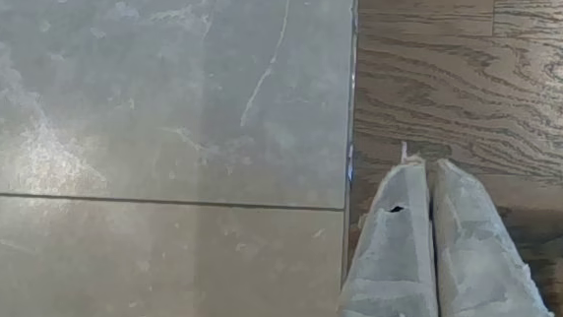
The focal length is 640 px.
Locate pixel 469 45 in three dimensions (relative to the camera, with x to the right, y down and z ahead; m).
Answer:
(0.181, -0.107, 0.590)

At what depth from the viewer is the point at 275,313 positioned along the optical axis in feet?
1.956

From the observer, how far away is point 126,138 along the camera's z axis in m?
0.635

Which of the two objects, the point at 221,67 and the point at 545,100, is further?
the point at 221,67

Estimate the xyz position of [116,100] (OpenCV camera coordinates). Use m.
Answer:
(-0.154, -0.054, 0.640)

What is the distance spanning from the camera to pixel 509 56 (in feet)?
1.912

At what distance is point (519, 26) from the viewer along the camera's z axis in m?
0.583

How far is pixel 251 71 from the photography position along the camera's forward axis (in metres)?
0.623

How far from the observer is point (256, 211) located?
60.9cm

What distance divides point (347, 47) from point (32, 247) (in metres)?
0.360

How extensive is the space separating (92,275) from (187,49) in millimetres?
235

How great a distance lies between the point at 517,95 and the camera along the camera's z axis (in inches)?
22.79

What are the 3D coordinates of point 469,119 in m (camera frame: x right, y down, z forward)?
(0.181, -0.037, 0.585)

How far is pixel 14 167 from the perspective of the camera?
65.2cm

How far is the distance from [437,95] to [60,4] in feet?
1.231

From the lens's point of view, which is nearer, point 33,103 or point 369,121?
point 369,121

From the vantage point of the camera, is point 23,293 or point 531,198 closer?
point 531,198

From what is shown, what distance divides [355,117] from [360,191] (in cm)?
7.1

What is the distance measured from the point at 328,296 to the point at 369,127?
0.166 metres

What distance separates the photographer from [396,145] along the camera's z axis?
23.44 inches

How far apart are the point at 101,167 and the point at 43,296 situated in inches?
5.41
